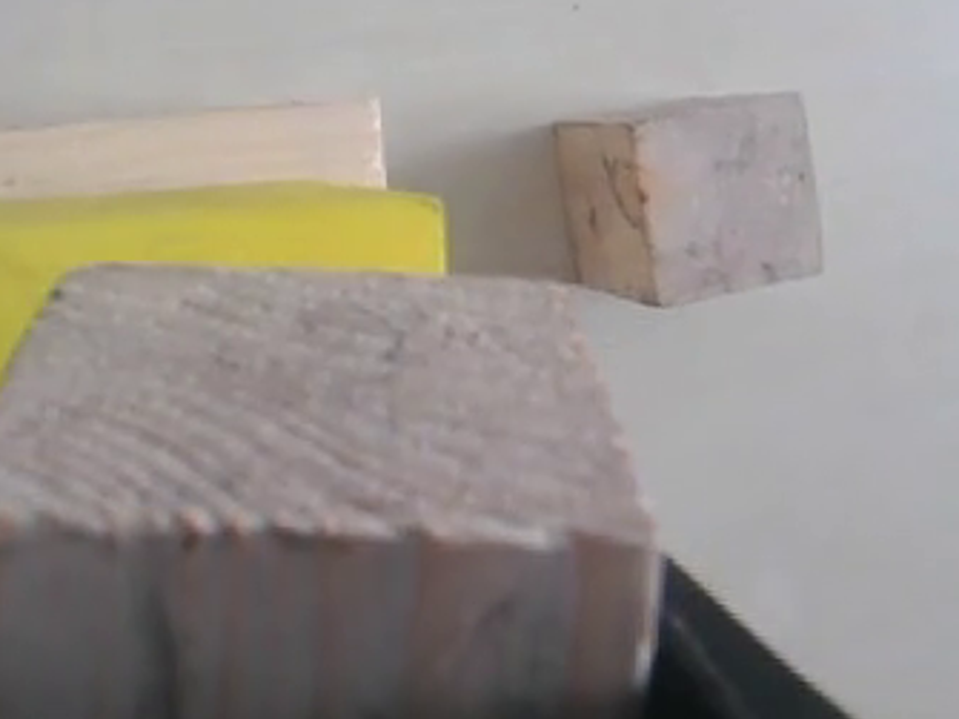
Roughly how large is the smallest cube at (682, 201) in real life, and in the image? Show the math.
True size ≈ 5.1 cm
Edges: (571, 223), (810, 176)
Size in pixels = sqrt((810 - 571)^2 + (223 - 176)^2) = 244 px
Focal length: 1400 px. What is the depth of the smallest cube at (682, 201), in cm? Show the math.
Distance from the camera = focal length * true size / size in pixels = 1400 * 5.1 / 244 = 29.3 cm
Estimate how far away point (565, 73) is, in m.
0.323
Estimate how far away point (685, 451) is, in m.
0.339
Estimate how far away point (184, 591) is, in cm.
8.4
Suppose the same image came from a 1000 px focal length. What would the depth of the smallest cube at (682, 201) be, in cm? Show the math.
Distance from the camera = focal length * true size / size in pixels = 1000 * 5.1 / 244 = 20.9 cm
